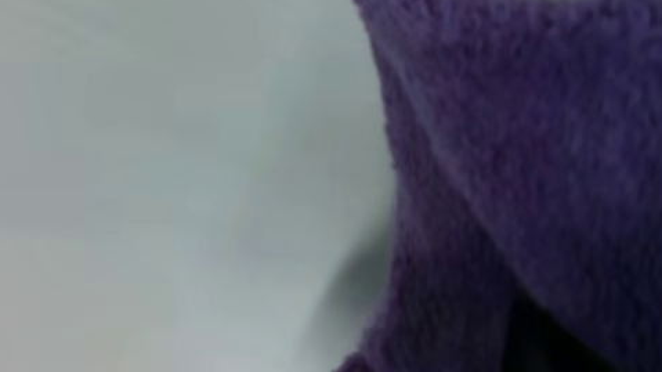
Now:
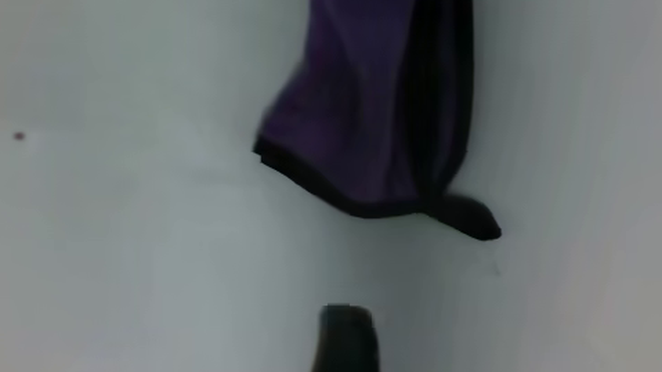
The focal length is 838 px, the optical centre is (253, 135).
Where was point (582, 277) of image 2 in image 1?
out of view
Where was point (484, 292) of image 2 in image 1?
out of view
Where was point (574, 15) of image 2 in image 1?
out of view
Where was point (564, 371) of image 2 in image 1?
out of view
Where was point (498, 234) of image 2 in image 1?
out of view
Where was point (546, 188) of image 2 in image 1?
out of view
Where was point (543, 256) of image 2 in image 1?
out of view
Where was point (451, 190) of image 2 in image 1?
out of view
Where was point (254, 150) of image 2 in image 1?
out of view
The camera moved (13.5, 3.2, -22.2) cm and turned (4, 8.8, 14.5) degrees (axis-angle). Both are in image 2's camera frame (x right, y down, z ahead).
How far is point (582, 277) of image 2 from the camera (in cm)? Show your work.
In image 1: out of view, so can't triangulate
Estimated depth ≈ 41.9 cm
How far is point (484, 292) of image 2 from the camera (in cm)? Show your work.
In image 1: out of view, so can't triangulate
Estimated depth ≈ 41.9 cm
